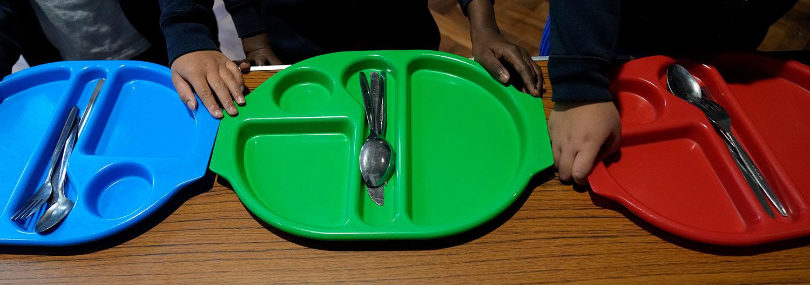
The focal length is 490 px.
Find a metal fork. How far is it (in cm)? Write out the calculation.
Pixel: (738, 148)
Opposite edges: (701, 88), (787, 215)
Size in pixels = √((787 - 701)² + (215 - 88)²) = 153 px
Physical size ≈ 16.3 cm
Depth = focal length × physical size / size in pixels = 490 × 16.3 / 153 = 52.2 cm
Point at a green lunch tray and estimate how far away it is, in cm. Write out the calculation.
Pixel: (424, 133)
Opposite edges: (213, 155), (548, 140)
Size in pixels = √((548 - 213)² + (155 - 140)²) = 335 px
Physical size ≈ 36.3 cm
Depth = focal length × physical size / size in pixels = 490 × 36.3 / 335 = 53.1 cm
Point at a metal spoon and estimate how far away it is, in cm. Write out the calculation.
Pixel: (723, 129)
Opposite edges: (672, 66), (783, 215)
Size in pixels = √((783 - 672)² + (215 - 66)²) = 186 px
Physical size ≈ 19.9 cm
Depth = focal length × physical size / size in pixels = 490 × 19.9 / 186 = 52.4 cm
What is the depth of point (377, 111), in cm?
54.9
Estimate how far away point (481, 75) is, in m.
0.587
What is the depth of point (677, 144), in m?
0.529
